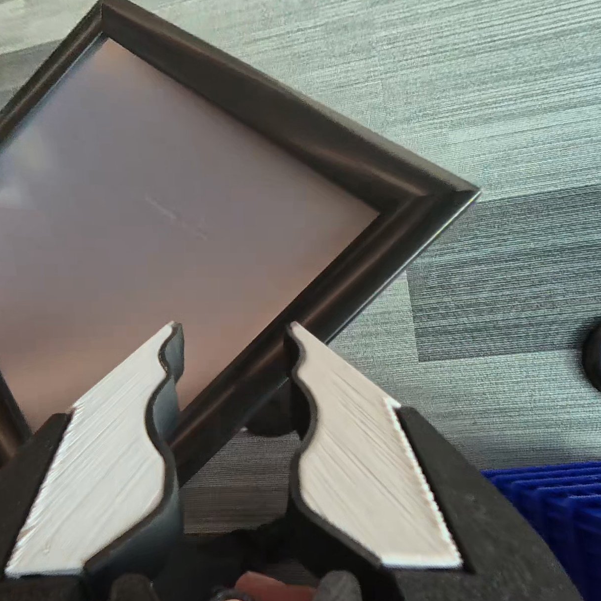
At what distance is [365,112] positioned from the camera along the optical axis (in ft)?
4.784

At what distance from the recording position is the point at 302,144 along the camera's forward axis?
0.239 meters

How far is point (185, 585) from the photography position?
0.775m

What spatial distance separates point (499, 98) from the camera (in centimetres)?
144.9

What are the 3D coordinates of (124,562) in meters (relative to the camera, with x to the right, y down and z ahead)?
(-0.028, 0.042, 0.055)

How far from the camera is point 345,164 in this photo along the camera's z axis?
8.93 inches

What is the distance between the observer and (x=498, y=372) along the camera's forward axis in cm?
119.6

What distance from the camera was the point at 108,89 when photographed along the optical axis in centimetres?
29.6

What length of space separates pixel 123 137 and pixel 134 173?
1.28 inches

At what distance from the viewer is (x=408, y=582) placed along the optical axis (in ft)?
0.188

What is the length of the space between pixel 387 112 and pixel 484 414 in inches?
38.31

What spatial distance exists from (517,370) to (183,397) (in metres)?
1.193

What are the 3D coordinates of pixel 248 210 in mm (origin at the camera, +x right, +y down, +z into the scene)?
(-33, -48, 238)

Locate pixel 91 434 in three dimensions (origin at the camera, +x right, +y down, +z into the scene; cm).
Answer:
(-4.5, 2.9, 7.6)

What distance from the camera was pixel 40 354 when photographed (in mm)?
224

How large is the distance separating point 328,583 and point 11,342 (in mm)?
261
